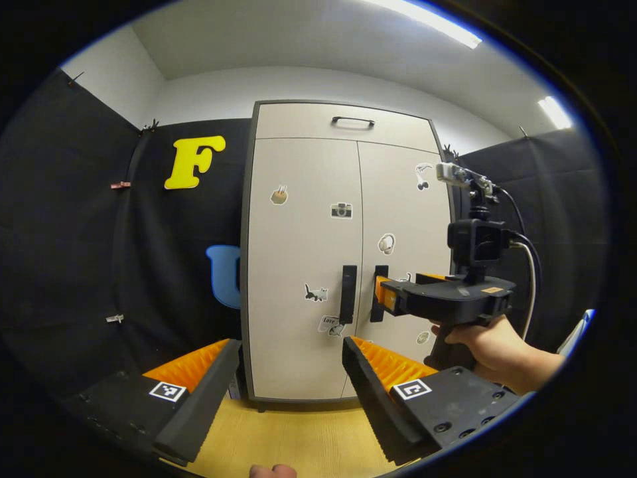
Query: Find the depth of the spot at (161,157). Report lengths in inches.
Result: 30 inches
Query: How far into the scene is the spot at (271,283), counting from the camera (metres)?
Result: 0.45 metres
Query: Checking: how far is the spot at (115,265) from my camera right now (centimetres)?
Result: 62 centimetres
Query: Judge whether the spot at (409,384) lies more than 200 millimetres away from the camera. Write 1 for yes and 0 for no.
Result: 0
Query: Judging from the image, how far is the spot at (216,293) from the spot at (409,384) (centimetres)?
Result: 90 centimetres
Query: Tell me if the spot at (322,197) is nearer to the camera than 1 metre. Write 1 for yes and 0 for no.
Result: 1
